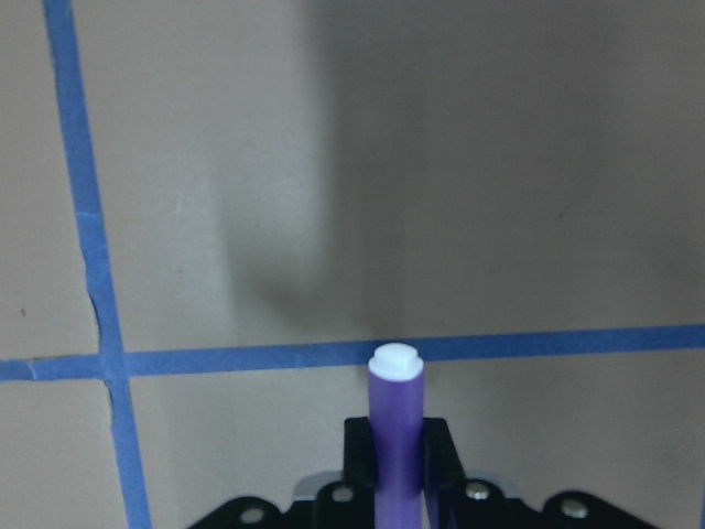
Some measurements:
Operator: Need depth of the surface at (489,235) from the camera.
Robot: 19.0 centimeters
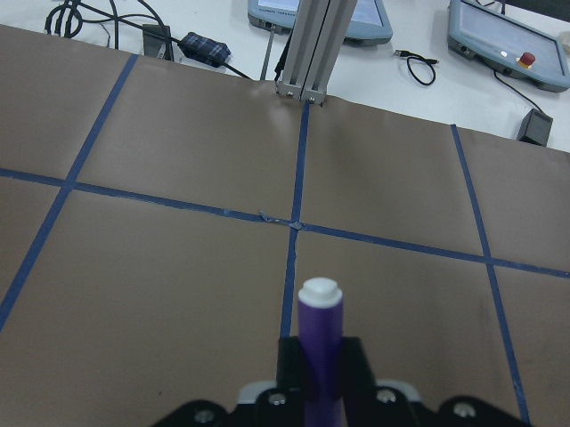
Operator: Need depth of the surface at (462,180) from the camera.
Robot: 57.7 centimeters
